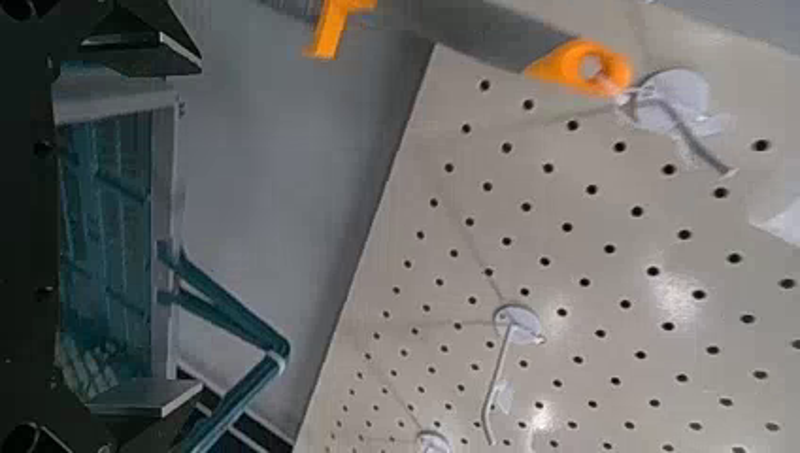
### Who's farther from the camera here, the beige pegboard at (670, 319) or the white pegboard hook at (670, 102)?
Depth comparison of the beige pegboard at (670, 319) and the white pegboard hook at (670, 102): the farther is the beige pegboard.

